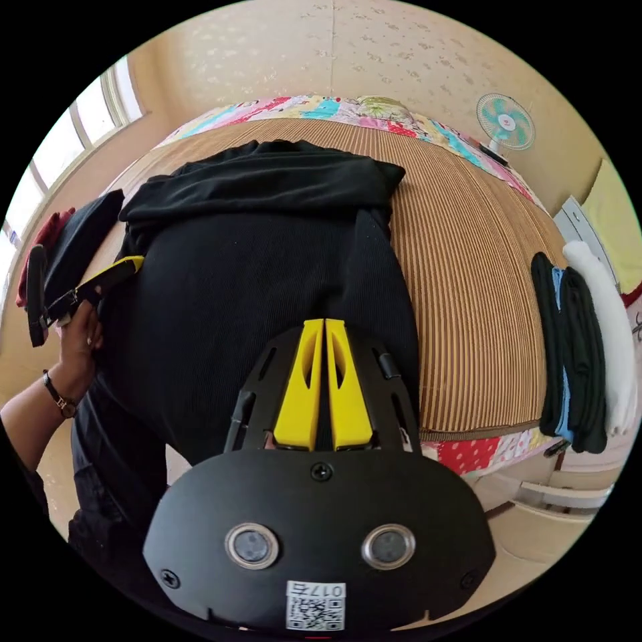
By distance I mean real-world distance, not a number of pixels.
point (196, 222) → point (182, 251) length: 0.053 m.
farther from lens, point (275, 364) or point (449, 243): Point (449, 243).
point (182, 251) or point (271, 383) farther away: Point (182, 251).
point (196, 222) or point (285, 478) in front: Point (285, 478).
